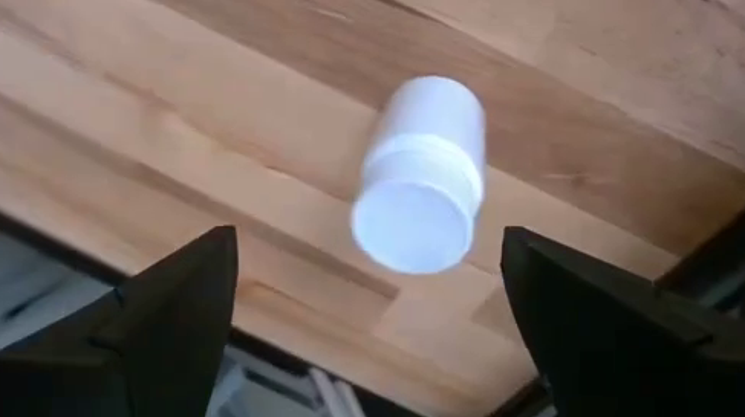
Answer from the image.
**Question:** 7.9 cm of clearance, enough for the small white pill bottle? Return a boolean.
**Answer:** True

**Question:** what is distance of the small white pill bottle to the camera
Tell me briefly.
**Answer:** 13.7 cm.

